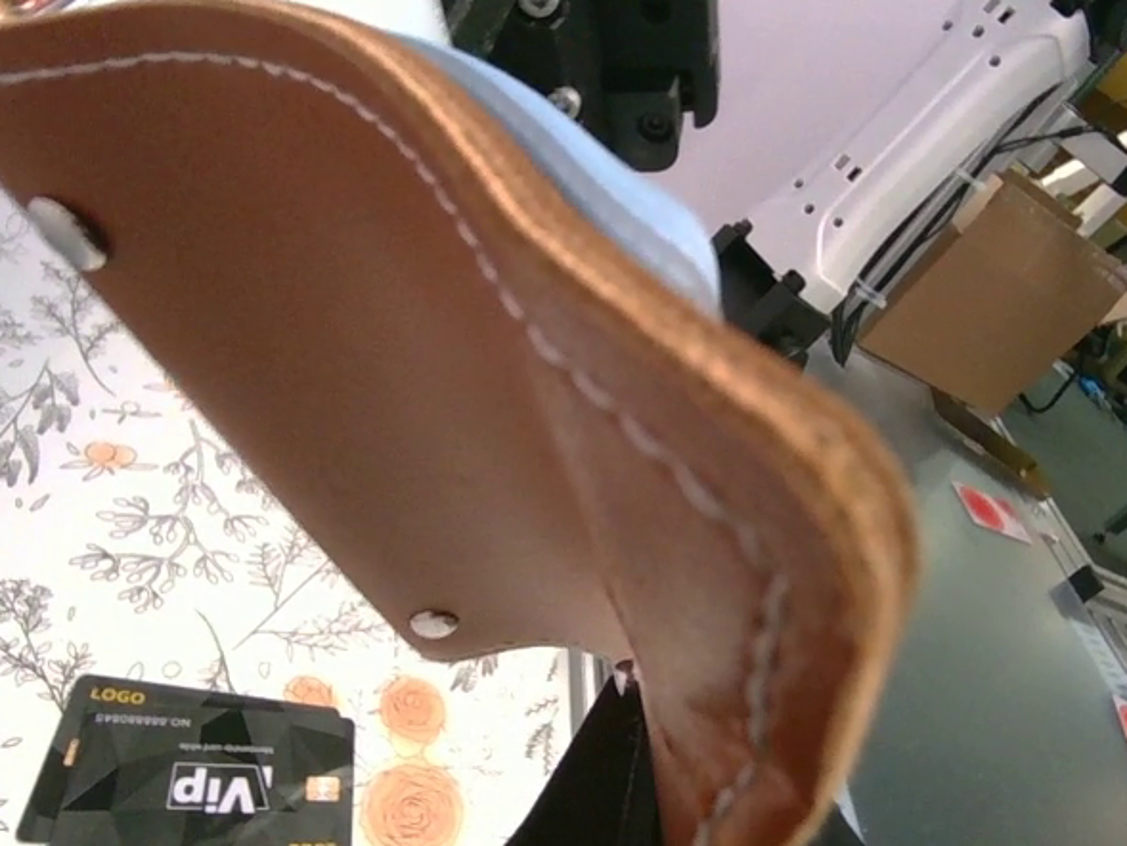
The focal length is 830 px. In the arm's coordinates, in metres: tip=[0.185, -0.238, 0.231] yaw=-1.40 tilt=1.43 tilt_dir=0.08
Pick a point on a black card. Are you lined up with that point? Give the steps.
Black card: pixel (211, 789)
Spot straight below the gripper: below the picture
Error right in the picture ~ -0.046 m
Error up in the picture ~ 0.093 m
Picture right, in the arm's axes = (cos(yaw), sin(yaw)) = (cos(-1.40), sin(-1.40)) = (0.170, -0.985)
Picture up, in the arm's axes = (-sin(yaw), cos(yaw)) = (0.985, 0.170)
Move = error right * picture right + error up * picture up = -0.046 * (0.170, -0.985) + 0.093 * (0.985, 0.170) = (0.084, 0.061) m
Target = tip + move = (0.185, -0.238) + (0.084, 0.061) = (0.269, -0.177) m
Length of the move = sqrt(0.084**2 + 0.061**2) = 0.104 m
Lined up (within 0.02 m)? 0.104 >= 0.02, so no
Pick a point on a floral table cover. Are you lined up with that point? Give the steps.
Floral table cover: pixel (81, 546)
Spot straight below the gripper: below the picture
Error right in the picture ~ -0.125 m
Error up in the picture ~ 0.162 m
Picture right, in the arm's axes = (cos(yaw), sin(yaw)) = (cos(-1.40), sin(-1.40)) = (0.170, -0.985)
Picture up, in the arm's axes = (-sin(yaw), cos(yaw)) = (0.985, 0.170)
Move = error right * picture right + error up * picture up = -0.125 * (0.170, -0.985) + 0.162 * (0.985, 0.170) = (0.138, 0.151) m
Target = tip + move = (0.185, -0.238) + (0.138, 0.151) = (0.323, -0.087) m
Length of the move = sqrt(0.138**2 + 0.151**2) = 0.205 m
Lined up (within 0.02 m)? 0.205 >= 0.02, so no
